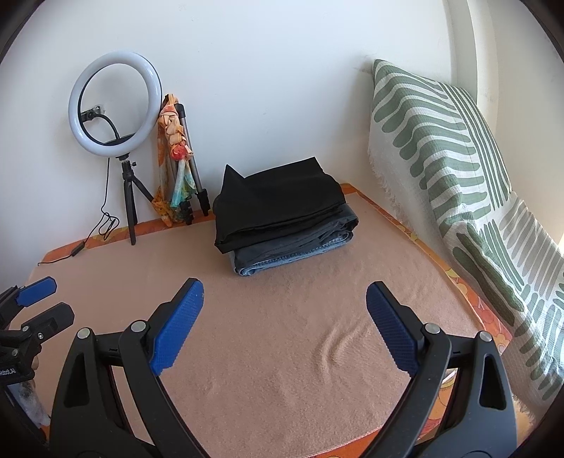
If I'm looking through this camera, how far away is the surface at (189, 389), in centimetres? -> 19.9 cm
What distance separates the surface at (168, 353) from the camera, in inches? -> 2.6 in
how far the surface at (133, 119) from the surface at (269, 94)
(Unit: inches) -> 14.1 in
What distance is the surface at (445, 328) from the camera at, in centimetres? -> 23.9 cm
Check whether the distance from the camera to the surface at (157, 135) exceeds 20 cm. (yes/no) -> Yes
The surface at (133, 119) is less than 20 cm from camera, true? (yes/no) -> No
